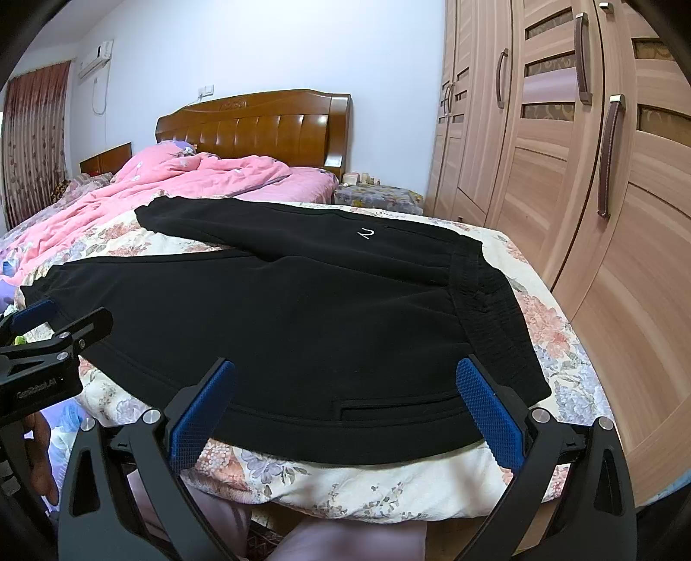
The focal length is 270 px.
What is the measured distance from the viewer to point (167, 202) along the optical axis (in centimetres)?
63.4

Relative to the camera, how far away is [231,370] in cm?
10.6

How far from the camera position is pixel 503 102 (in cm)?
53.7

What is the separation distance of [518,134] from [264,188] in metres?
1.120

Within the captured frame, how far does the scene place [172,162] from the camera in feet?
4.086

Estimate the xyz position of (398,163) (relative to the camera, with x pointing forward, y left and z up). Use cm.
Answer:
(176.8, -37.2, 89.6)

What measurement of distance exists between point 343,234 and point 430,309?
9.41 inches

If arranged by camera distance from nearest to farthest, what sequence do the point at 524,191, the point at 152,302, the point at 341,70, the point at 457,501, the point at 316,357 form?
the point at 457,501 < the point at 316,357 < the point at 152,302 < the point at 524,191 < the point at 341,70

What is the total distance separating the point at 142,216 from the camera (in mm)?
562

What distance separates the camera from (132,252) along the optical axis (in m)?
0.404

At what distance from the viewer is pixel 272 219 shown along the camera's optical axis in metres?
0.499

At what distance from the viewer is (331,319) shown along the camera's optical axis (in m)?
0.282

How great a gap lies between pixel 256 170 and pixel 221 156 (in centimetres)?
72.5

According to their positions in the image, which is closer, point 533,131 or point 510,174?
point 533,131

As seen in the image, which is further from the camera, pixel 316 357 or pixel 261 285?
pixel 261 285

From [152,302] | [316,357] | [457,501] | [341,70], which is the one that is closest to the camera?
[457,501]

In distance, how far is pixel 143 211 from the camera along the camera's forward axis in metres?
0.588

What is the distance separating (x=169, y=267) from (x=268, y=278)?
0.188m

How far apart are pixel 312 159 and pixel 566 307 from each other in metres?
1.740

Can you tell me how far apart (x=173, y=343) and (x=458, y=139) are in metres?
1.317

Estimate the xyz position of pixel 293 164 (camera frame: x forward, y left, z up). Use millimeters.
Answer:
(1701, 377, 856)

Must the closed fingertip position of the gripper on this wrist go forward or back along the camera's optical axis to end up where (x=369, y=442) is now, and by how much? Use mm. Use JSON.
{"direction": "forward", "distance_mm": 47}

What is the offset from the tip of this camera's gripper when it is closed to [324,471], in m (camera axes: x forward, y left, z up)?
(0.029, 0.018, -0.097)

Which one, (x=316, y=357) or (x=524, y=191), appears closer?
(x=316, y=357)

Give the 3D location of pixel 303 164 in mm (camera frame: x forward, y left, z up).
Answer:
(1699, 306, 851)

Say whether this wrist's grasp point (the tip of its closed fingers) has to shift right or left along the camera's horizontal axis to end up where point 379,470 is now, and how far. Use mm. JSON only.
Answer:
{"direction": "right", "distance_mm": 22}

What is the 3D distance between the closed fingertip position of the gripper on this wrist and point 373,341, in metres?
0.132
